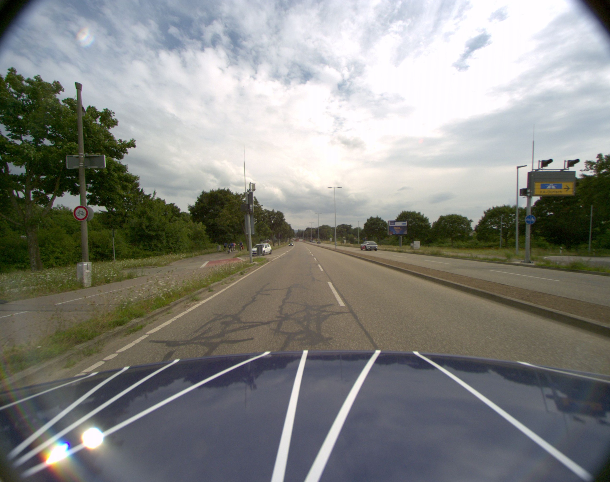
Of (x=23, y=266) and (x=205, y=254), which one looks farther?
(x=205, y=254)

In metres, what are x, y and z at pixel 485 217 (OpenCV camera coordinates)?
(49.90, -7.27, 59.72)

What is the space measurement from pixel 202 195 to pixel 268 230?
1437 centimetres

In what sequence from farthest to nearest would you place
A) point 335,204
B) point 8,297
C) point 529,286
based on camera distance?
1. point 335,204
2. point 529,286
3. point 8,297

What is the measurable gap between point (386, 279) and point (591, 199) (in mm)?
27836

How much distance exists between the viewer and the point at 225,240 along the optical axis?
39.8 meters

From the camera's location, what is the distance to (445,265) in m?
15.0

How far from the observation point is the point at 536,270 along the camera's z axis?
12553 mm

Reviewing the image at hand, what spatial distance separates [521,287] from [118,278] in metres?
15.9

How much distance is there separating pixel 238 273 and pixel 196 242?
22.8 m

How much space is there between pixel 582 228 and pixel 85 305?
60.7 m

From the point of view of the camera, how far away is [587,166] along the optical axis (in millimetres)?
20466

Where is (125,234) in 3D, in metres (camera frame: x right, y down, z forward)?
(-17.44, -0.85, 20.69)

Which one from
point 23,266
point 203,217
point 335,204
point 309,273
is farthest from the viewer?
point 203,217

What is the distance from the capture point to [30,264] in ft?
48.0

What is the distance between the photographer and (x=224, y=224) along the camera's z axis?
33.0 m

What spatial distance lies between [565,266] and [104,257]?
32.6 m

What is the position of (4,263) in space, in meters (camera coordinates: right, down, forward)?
(-19.57, 1.31, 13.91)

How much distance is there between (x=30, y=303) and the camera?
19.1 feet

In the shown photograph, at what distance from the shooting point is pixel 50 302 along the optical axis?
5968 mm

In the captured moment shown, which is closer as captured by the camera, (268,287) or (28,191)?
(268,287)

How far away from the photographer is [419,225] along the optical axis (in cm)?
6645

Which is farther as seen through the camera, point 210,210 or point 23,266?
point 210,210
